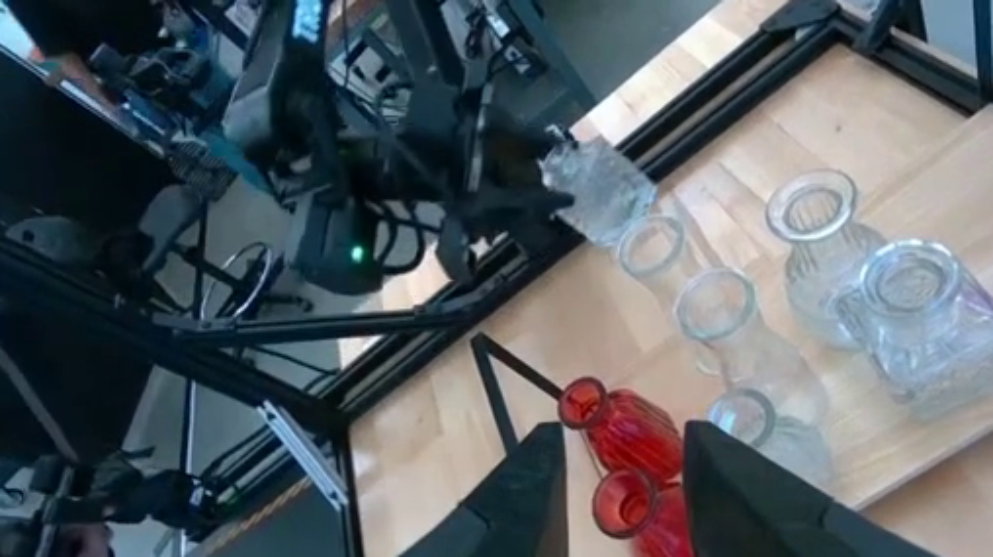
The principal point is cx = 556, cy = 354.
Question: What are the components, in cm, of the vector that starts at the fingertips and ends at the ribbed red vase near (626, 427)? Use camera axes x forward, y left, z up.
Answer: (32.3, -3.9, -3.4)

